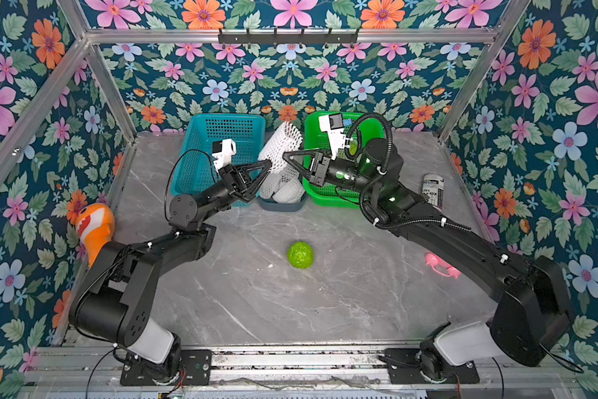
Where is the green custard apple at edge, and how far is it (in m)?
(301, 255), 0.870 m
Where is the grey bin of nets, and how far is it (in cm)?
(269, 205), 102.3 cm
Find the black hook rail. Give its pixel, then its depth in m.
(349, 37), 0.936 m
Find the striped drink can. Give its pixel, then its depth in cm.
(433, 183), 104.1 cm
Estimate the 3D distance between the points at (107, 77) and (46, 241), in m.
0.52
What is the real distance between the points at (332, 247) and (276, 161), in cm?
39.1
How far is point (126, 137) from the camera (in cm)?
123.8
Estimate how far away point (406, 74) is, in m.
1.07
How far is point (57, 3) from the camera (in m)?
0.85
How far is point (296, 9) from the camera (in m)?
0.90
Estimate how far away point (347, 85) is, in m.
1.11
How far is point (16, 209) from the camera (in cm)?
73.0
